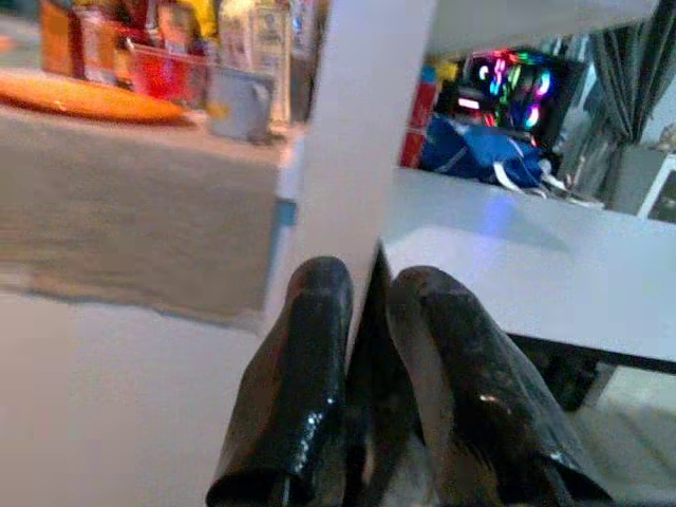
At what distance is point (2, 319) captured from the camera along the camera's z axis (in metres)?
0.522

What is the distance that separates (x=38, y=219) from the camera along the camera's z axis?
17.96 inches

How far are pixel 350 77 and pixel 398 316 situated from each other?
350 mm

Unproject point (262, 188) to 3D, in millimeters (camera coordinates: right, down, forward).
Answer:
(-76, -60, 432)

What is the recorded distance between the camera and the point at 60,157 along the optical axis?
0.425 meters

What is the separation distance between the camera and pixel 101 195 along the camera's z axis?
44.1cm

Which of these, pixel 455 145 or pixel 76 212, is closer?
pixel 76 212

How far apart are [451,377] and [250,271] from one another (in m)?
0.424

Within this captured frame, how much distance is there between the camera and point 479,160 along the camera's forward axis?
1085mm

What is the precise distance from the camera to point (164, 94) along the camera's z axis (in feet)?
2.262

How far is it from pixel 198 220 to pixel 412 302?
15.74 inches

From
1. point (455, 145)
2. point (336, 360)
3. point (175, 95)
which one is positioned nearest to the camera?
point (336, 360)

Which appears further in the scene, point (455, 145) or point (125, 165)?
point (455, 145)

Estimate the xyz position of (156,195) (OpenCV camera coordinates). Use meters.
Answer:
(-0.186, -0.053, 0.438)

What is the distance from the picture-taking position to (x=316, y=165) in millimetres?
428

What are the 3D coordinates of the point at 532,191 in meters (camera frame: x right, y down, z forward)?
(0.483, -0.139, 1.061)

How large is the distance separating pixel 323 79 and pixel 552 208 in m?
0.717

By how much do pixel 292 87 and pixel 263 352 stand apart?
760 mm

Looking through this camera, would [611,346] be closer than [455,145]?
Yes

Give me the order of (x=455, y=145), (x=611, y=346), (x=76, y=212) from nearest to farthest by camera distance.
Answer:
(x=611, y=346)
(x=76, y=212)
(x=455, y=145)

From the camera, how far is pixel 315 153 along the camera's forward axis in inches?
16.67

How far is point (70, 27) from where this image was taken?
0.780 m

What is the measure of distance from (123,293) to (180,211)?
0.437 feet
